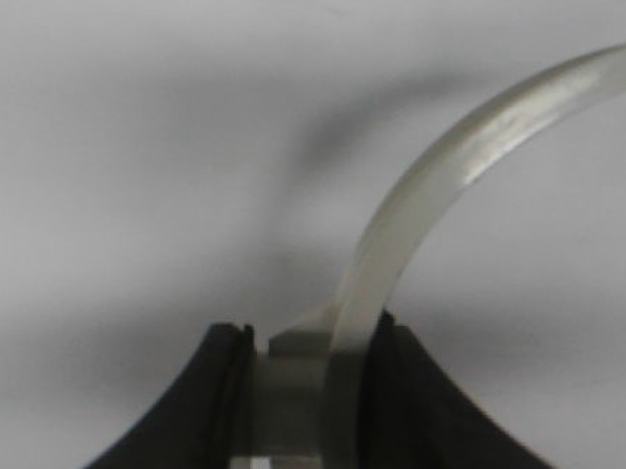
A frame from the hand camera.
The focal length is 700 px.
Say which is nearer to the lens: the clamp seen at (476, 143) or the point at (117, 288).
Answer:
The clamp seen at (476, 143).
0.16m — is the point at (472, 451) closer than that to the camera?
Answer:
Yes.
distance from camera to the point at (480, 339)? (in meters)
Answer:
0.211m.
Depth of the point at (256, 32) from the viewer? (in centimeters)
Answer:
19.1cm.
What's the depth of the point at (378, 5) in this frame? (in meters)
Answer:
0.195m.
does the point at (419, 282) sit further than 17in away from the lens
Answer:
No.
